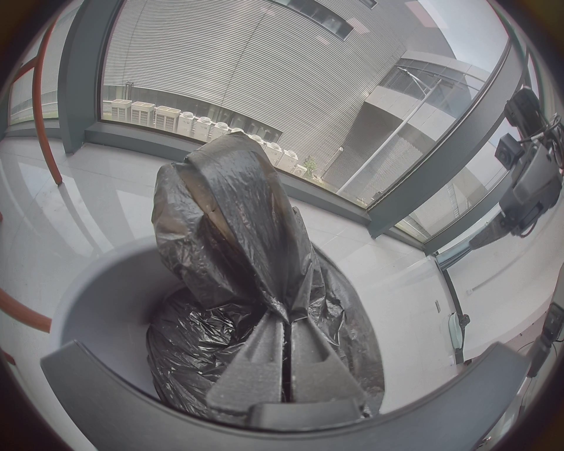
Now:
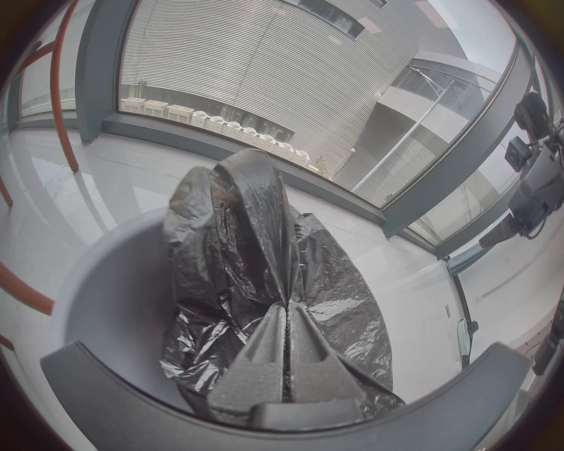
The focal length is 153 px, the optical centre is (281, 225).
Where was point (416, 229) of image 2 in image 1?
[404, 226]
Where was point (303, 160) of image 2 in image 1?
[292, 160]
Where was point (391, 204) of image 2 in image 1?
[378, 203]
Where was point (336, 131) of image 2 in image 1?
[324, 131]
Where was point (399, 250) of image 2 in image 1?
[385, 249]
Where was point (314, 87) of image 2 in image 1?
[301, 87]
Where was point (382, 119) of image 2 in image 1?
[369, 118]
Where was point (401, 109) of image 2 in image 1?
[390, 109]
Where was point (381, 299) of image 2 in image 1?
[367, 297]
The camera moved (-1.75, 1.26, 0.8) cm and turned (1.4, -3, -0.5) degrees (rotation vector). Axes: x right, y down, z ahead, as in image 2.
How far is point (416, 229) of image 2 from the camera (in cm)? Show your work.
Same point in image 1: (404, 226)
Lens distortion: too large to triangulate
Estimated depth ≈ 106.1 cm
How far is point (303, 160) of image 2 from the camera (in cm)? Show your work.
Same point in image 1: (292, 160)
Lens distortion: small
Corrected for the turn = (292, 160) rotated by (-1.4, 3, 0.5) degrees = (300, 164)
Disparity in y = 164 - 160 = 4 px, too small to triangulate
Estimated depth ≈ 59.4 cm
